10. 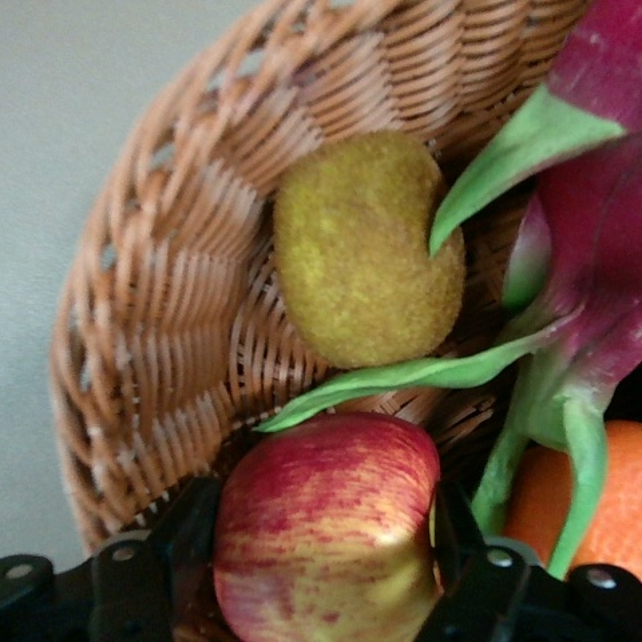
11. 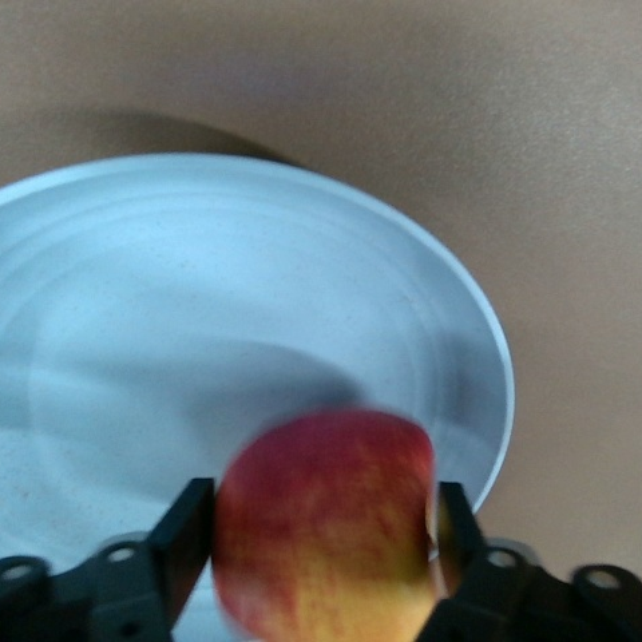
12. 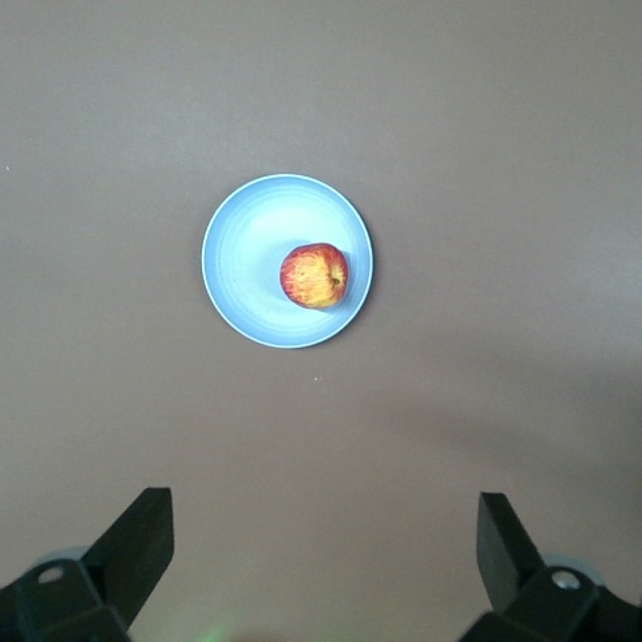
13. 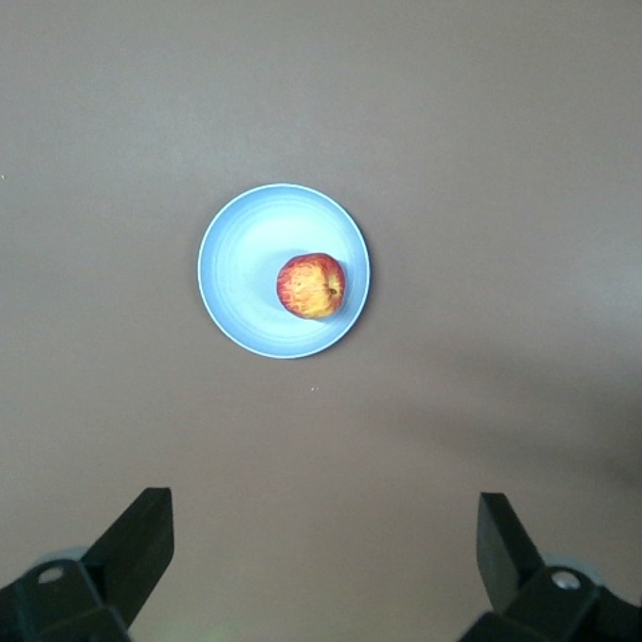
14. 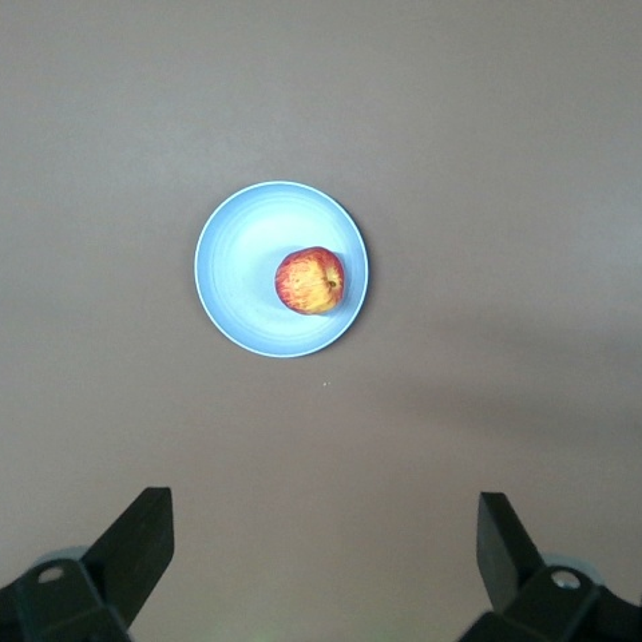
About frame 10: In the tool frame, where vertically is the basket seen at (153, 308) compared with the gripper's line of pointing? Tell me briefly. Roughly 2.7 inches up.
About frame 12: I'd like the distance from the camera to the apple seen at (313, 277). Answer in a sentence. It's 21.6 inches away.
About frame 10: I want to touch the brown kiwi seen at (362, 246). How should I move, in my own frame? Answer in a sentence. Shift 0.5 inches right, 3.4 inches up and 0.8 inches back.
